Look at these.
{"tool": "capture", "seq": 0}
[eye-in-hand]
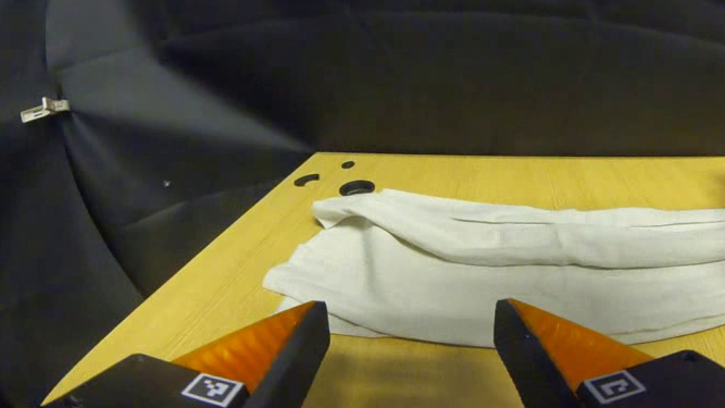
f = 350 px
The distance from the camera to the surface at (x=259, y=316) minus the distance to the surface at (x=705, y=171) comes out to -5 cm.
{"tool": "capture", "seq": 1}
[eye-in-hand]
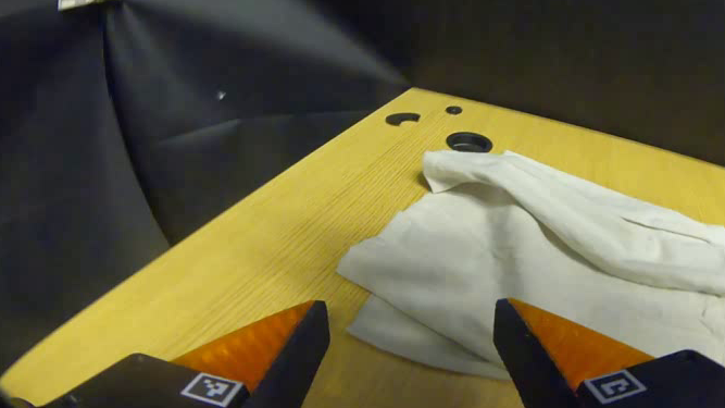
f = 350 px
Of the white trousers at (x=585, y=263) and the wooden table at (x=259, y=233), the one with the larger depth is the wooden table.
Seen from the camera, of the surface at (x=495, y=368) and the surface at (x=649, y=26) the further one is the surface at (x=649, y=26).
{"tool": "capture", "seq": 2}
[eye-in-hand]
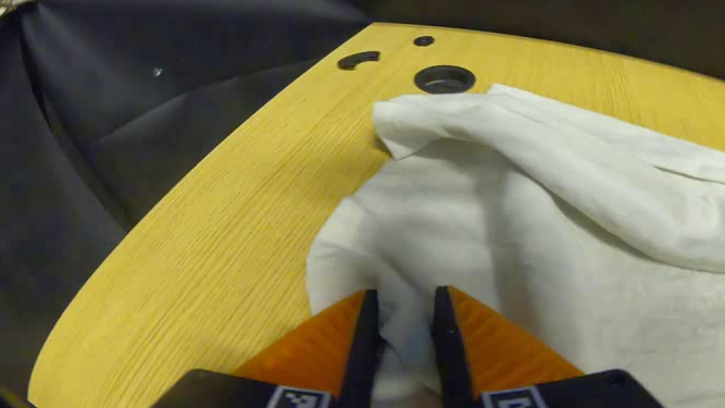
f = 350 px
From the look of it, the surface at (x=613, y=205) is 14 cm from the camera.
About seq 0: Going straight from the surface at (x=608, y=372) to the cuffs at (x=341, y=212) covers 36 cm.
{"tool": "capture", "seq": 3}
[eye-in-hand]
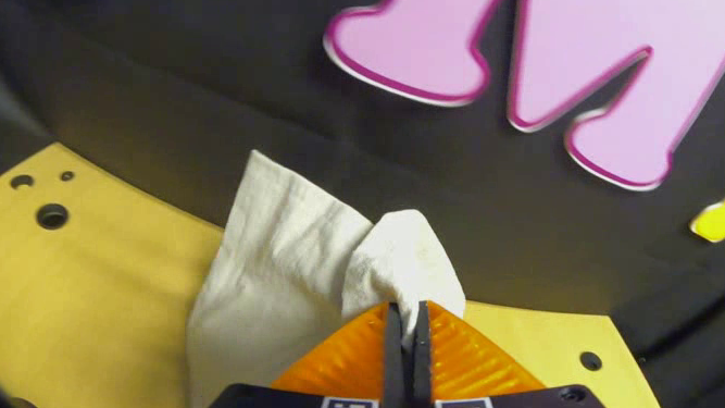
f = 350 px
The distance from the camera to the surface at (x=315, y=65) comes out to 24 cm.
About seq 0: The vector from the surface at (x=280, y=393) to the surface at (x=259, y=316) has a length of 24 cm.
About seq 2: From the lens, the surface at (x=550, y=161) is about 16 cm away.
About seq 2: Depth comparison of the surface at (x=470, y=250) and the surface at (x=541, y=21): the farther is the surface at (x=541, y=21).
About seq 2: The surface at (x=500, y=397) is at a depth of 7 cm.
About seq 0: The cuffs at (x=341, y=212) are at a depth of 42 cm.
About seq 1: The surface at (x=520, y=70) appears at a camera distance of 38 cm.
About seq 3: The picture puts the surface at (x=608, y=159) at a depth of 26 cm.
